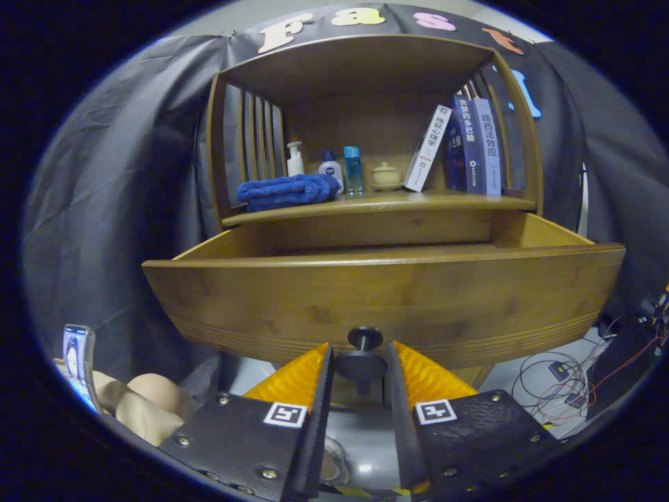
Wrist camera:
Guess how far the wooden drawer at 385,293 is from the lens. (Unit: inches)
6.0 in
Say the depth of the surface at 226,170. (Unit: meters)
0.729 m
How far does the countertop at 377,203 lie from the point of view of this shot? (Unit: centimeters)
31.4 cm
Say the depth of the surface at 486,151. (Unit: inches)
13.1 in
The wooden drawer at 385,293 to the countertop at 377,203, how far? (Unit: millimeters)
197 mm
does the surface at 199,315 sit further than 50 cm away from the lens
no
